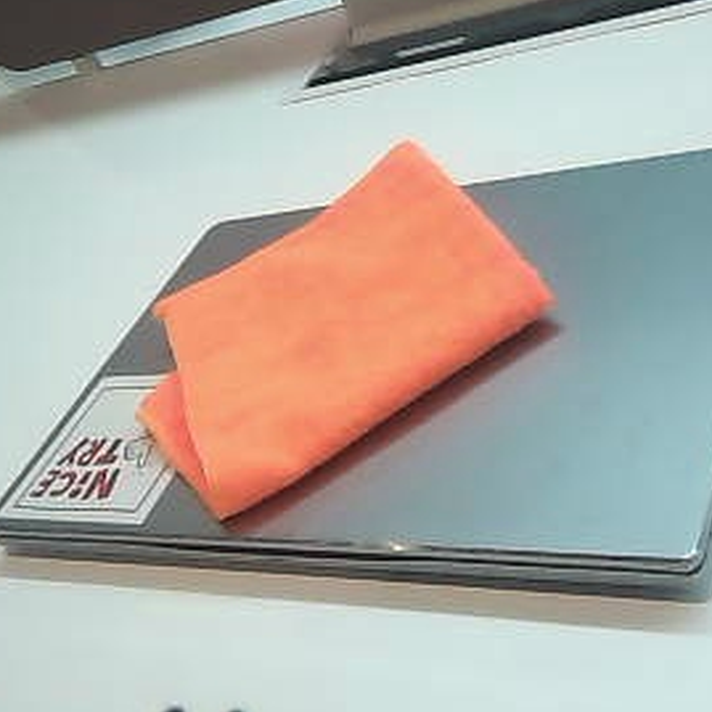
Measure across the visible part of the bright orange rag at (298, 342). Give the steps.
Physical span ≈ 17.1 cm
Edges: (157, 438), (486, 216)
Span in pixels = √((486 − 157)² + (438 − 216)²) = 397 px
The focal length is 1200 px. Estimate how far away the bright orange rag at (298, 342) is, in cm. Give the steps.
Distance from the camera = focal length × physical span / span in pixels = 1200 × 17.1 / 397 = 51.7 cm
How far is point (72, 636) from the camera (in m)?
0.483
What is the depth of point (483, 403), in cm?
45.4
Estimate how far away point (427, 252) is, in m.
0.521
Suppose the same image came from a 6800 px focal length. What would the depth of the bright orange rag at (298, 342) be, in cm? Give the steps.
Distance from the camera = focal length × physical span / span in pixels = 6800 × 17.1 / 397 = 292.9 cm
